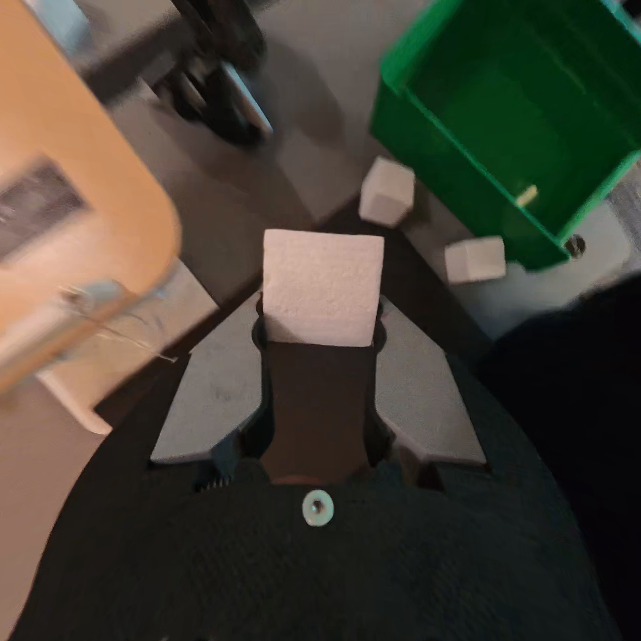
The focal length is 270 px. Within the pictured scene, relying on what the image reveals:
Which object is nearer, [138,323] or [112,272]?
[112,272]

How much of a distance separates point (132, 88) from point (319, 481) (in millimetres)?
554

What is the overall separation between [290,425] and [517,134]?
1.662 ft

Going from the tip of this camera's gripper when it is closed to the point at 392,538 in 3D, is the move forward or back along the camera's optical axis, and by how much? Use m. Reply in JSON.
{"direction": "back", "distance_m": 0.106}

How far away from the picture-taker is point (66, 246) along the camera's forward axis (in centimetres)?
17.4

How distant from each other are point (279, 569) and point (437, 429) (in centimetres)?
4.6

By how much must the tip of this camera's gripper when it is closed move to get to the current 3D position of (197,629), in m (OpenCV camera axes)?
(-0.017, 0.058, -0.115)

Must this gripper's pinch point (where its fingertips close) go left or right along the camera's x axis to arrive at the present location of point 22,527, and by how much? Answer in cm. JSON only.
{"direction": "left", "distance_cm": 38.6}

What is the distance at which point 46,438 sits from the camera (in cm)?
34.5

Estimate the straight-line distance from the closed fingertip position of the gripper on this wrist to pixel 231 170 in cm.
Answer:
29.0

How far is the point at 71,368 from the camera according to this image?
33.9 centimetres

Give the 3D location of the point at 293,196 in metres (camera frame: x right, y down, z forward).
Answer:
(-0.035, -0.165, 0.357)

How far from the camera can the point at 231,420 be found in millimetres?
70

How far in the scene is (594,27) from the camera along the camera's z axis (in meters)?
0.287

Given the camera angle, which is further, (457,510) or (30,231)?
(30,231)

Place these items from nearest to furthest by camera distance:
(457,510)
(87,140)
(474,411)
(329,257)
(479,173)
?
(457,510)
(474,411)
(329,257)
(87,140)
(479,173)

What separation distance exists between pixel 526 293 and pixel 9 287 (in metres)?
0.544

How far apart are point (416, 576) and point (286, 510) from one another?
23mm

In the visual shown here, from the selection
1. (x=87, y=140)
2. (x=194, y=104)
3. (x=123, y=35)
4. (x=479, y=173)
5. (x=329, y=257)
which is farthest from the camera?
(x=123, y=35)

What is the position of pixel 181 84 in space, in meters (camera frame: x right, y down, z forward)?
(-0.147, -0.250, 0.285)

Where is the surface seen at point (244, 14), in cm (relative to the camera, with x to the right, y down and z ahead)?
(-6.3, -25.4, 22.3)

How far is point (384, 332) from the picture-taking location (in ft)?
0.336

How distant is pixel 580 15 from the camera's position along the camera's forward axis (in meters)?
0.287

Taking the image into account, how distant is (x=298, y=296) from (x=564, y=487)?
25.4 cm

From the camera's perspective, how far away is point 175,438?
0.065m

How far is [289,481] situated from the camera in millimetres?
360
